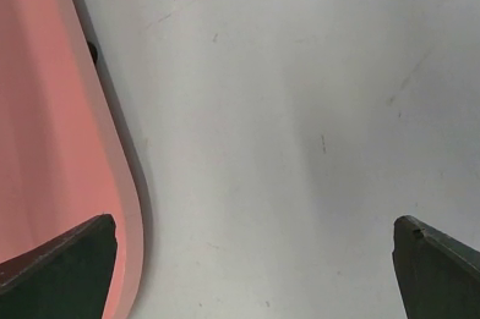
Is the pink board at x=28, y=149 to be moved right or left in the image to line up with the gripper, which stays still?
right
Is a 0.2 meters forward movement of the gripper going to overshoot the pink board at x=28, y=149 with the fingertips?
yes
